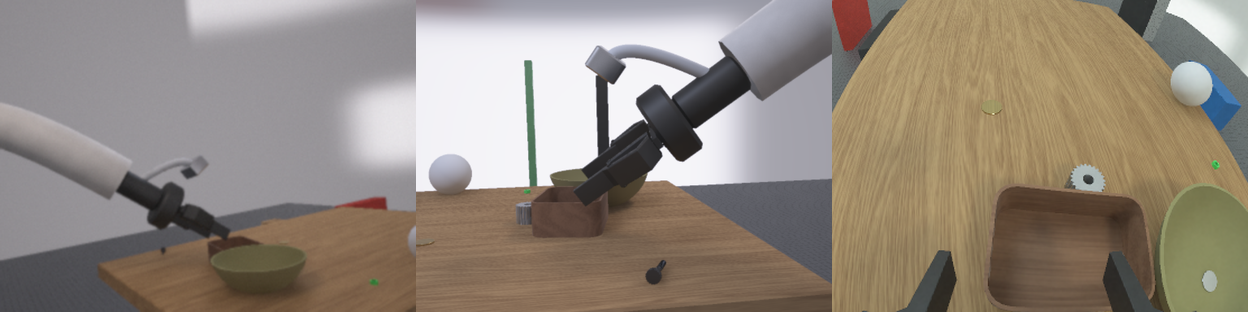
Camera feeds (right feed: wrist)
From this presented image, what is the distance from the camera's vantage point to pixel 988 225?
16.6 cm

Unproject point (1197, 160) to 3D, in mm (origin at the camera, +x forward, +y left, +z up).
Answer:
(250, -191, -5)

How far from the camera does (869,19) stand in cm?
175.2

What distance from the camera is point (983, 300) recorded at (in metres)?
0.13

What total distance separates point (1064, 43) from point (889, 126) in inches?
11.03

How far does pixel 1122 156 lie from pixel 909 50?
0.30 metres

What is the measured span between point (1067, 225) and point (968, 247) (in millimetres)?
73

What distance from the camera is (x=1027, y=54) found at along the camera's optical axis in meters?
0.31

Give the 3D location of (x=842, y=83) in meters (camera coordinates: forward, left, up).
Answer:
(1.277, 1.410, 0.531)

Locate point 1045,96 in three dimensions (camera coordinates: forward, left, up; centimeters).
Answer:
(26.2, -0.6, 6.5)

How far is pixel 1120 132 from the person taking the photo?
0.818ft

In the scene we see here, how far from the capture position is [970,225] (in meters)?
0.16

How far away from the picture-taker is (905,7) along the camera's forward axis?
389 millimetres

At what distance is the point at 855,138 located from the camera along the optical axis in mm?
185

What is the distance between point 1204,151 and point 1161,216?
0.446 feet

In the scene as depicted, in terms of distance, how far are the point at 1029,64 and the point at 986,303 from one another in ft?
0.89

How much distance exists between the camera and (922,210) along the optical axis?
161 mm
